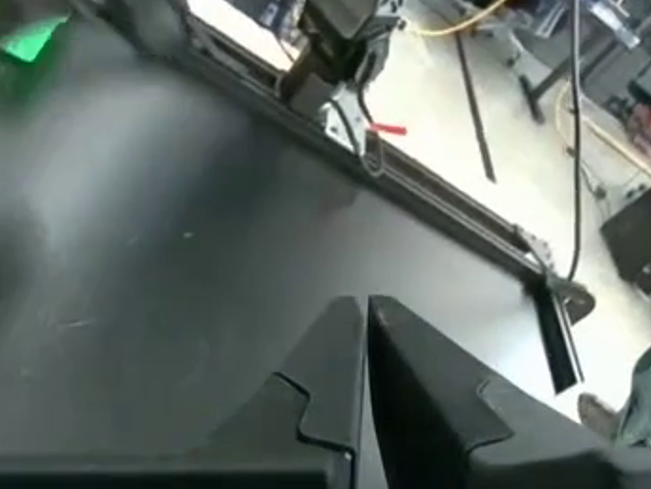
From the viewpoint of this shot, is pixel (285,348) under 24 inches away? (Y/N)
Y
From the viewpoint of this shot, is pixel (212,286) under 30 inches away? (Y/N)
Y
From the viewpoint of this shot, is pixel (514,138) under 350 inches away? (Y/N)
Y
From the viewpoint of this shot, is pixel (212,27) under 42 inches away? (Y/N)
Y
